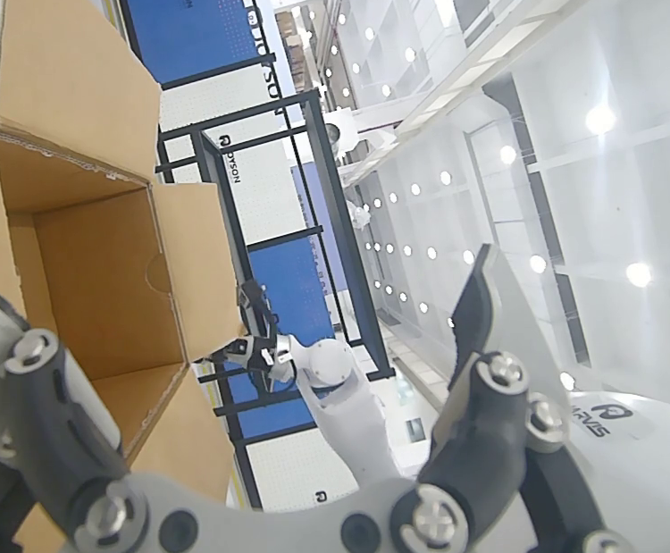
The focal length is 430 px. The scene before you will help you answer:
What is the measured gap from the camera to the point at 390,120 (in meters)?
5.94

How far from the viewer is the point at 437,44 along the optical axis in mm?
5199

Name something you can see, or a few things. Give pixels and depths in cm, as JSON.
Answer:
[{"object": "box", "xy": [81, 218], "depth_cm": 48.0}]

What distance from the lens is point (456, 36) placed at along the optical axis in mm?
5002

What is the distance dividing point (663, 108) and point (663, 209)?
3.033 ft

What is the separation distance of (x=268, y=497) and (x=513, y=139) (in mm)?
4636

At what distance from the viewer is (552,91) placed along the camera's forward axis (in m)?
4.70

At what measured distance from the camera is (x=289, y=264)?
11.210ft

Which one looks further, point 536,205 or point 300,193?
point 536,205

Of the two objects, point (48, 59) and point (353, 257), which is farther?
point (353, 257)

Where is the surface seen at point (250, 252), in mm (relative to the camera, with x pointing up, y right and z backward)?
(190, -671, -3368)

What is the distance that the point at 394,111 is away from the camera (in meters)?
5.87

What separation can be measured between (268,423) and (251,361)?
2948mm

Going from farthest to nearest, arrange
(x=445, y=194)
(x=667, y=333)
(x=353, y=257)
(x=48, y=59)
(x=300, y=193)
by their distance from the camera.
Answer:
(x=445, y=194) → (x=667, y=333) → (x=300, y=193) → (x=353, y=257) → (x=48, y=59)

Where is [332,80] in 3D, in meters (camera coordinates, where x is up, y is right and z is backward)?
(2.799, -0.012, -5.939)

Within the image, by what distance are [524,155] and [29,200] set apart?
18.439ft

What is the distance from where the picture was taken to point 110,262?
0.49 m

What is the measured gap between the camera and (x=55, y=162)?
11.27 inches
